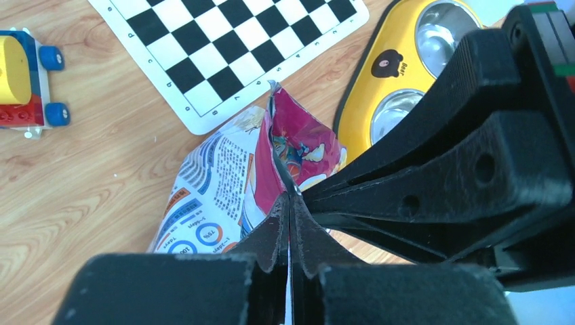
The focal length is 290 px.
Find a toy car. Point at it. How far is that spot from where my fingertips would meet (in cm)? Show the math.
Where the fingertips would meet: at (289, 199), depth ≈ 14.9 cm
Toy car: at (30, 115), depth ≈ 29.8 cm
Forward = object depth - fingertip depth = 29.8 - 14.9 = 14.9 cm
Right of the fingertips ≈ -26.8 cm
Down from the fingertips ≈ -6.9 cm
Straight-line distance = √(forward² + right² + down²) = √(14.9² + (-26.8)² + (-6.9)²) = 31.4 cm
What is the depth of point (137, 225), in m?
0.363
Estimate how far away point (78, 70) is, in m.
0.349
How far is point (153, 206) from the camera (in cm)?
36.9
